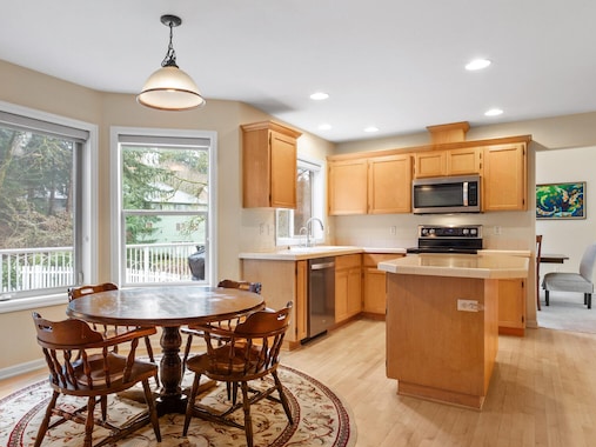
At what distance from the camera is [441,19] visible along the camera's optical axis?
2631mm

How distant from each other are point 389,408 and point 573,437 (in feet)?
3.24

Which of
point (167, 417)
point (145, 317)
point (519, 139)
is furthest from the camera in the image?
point (519, 139)

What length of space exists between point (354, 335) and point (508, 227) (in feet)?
7.69

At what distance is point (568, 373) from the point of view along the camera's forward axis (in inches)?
134

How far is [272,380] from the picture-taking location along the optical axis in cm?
309

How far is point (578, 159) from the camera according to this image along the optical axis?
7.38 m

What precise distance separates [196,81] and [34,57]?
50.0 inches

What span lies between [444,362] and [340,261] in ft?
7.05

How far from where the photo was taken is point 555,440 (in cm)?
232

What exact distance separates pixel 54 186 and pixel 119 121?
0.85 m

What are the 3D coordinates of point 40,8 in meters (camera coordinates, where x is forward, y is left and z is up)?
(2.35, 1.54, 1.28)

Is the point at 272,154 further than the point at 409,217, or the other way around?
the point at 409,217

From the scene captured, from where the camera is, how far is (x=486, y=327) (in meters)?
2.73

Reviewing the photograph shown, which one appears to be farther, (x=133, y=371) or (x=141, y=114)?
(x=141, y=114)

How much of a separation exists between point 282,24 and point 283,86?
3.85 feet

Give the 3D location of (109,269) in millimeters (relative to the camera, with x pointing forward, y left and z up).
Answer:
(3765, 1795, -442)

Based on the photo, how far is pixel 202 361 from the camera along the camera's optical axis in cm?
230

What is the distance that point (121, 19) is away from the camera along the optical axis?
2502 mm

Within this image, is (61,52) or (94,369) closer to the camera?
(94,369)

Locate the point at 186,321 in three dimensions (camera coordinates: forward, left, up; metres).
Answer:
(2.03, 0.57, -0.50)

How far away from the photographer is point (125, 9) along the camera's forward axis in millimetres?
2391

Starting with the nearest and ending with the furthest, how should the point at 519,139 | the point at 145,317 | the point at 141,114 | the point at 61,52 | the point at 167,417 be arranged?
1. the point at 145,317
2. the point at 167,417
3. the point at 61,52
4. the point at 141,114
5. the point at 519,139
